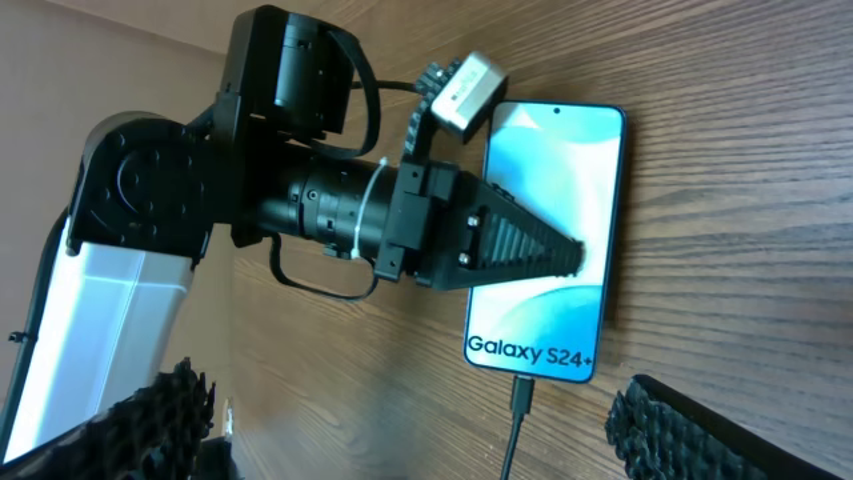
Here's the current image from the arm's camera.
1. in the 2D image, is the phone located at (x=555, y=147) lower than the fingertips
no
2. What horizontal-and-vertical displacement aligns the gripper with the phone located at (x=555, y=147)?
7.5 centimetres right / 1.6 centimetres up
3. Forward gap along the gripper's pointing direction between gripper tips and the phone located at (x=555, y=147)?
~17.5 centimetres
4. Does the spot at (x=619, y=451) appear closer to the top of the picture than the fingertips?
no
